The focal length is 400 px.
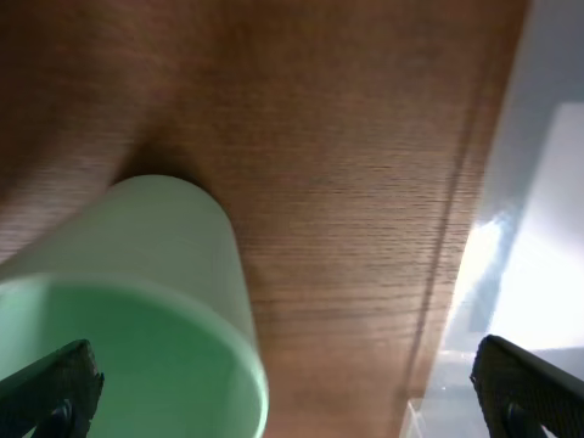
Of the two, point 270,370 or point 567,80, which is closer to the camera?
point 567,80

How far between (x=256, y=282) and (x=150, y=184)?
6.5cm

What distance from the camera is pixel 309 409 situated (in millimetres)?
213

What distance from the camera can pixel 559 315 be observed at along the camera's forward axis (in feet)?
0.641

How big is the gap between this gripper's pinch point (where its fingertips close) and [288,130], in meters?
0.083

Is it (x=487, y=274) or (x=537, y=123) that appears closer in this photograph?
(x=537, y=123)

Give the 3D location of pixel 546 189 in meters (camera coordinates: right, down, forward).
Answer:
(0.107, -0.012, 0.164)

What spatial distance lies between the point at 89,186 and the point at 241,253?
0.210 ft

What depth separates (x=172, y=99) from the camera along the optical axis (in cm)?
13.7

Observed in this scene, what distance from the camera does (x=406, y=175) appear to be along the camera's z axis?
0.158 metres

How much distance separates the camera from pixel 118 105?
13.6 cm

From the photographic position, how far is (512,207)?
16.7cm

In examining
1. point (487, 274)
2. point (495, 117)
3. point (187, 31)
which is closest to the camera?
point (187, 31)

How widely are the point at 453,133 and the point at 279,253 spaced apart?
8.4 cm

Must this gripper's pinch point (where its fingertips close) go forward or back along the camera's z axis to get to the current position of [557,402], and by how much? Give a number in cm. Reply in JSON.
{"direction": "back", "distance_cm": 2.7}

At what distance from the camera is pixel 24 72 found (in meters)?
0.129

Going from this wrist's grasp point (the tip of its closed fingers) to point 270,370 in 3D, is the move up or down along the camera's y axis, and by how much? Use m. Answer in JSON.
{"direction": "down", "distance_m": 0.042}

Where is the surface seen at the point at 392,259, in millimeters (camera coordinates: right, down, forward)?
(44, 18, 175)

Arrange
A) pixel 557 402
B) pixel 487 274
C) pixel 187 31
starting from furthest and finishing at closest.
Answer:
pixel 487 274 > pixel 187 31 > pixel 557 402

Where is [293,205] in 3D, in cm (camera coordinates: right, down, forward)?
(0.1, -0.6, 15.9)

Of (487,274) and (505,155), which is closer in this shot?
(505,155)

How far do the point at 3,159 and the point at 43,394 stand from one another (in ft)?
0.340

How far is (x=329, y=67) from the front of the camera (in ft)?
0.450

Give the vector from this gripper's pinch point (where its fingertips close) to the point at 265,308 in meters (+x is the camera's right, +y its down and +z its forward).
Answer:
(-0.011, 0.007, 0.086)

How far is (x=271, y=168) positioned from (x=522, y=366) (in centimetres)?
10.3

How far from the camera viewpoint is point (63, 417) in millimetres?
82

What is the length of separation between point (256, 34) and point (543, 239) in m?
0.149
